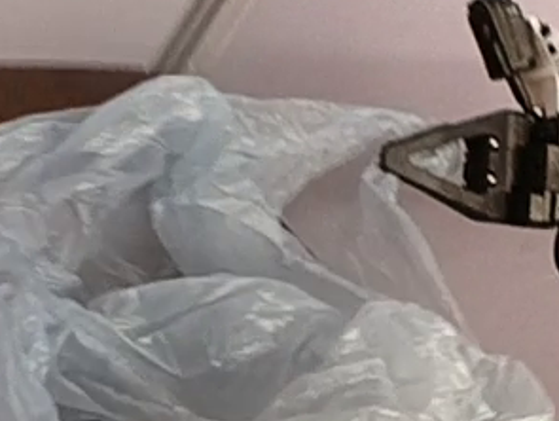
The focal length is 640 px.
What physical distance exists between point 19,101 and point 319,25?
0.352 m

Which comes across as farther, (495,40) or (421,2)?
(421,2)

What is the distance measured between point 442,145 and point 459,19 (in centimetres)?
34.2

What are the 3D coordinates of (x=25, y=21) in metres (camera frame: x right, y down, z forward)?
(-0.262, -0.197, 0.608)

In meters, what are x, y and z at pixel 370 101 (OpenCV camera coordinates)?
(0.102, -0.124, 0.710)

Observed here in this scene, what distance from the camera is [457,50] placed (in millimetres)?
648

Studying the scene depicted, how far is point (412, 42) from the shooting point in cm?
67.6

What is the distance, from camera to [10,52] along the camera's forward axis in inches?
24.58

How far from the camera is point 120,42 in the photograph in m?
0.743

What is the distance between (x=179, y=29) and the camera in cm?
80.5

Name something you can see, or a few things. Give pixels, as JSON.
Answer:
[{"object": "bag", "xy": [203, 399]}]

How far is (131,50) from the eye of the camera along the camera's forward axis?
0.767 metres

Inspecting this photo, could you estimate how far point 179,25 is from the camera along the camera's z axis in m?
0.799

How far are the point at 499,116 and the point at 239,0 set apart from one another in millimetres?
520

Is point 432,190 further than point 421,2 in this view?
No

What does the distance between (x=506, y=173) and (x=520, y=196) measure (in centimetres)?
1.5

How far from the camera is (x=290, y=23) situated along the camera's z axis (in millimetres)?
756
